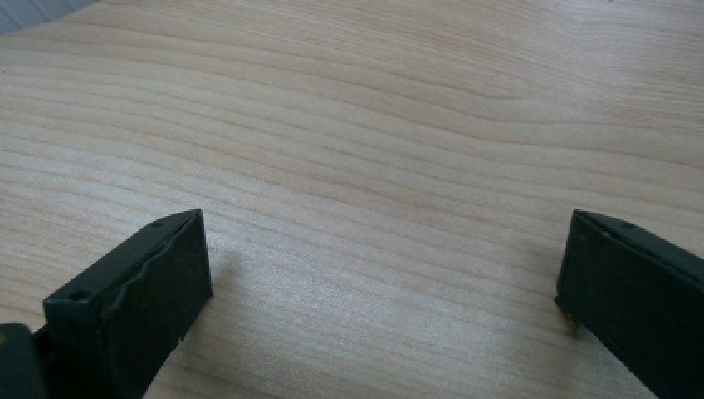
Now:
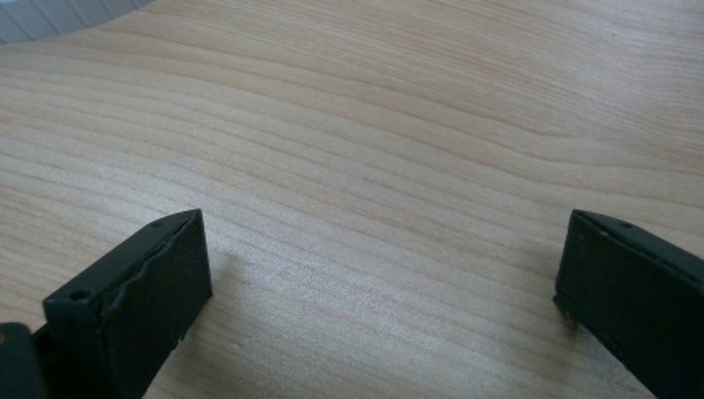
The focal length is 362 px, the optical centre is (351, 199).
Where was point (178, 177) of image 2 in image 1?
[146, 156]
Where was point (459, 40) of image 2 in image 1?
[412, 16]
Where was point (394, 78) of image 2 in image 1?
[351, 54]
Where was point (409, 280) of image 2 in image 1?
[369, 236]
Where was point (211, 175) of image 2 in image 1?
[178, 153]
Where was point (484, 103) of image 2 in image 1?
[436, 73]
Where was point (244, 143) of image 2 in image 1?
[209, 122]
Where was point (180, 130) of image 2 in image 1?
[146, 113]
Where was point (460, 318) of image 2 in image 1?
[417, 267]
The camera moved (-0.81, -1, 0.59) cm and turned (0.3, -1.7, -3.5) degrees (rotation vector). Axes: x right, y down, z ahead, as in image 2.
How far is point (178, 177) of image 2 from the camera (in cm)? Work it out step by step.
In image 1: (146, 156)
Lens distortion: small
With the camera's turn undone = (146, 156) rotated by (-0.3, 1.7, 3.5) degrees = (163, 147)
Disparity in y = 147 - 177 = -30 px
Pixels from centre = 147 - 199 = -52 px
Depth = (focal length * move down - pixels from centre * move ahead) / disparity = (362 * (-1) - (-52) * 0.59) / (-30) = (-362 - (-30.68)) / (-30) = -331.32 / (-30) = 11.0 cm
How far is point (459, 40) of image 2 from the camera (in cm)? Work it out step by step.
In image 1: (412, 16)
Lens distortion: small
With the camera's turn undone = (412, 16) rotated by (-0.3, 1.7, 3.5) degrees = (434, 22)
Disparity in x = 434 - 459 = -25 px
Pixels from centre = 434 - 351 = 83 px
Depth = (focal length * move right - pixels from centre * move ahead) / disparity = (362 * (-0.81) - 83 * 0.59) / (-25) = (-293.22 - 48.97) / (-25) = -342.19 / (-25) = 13.7 cm
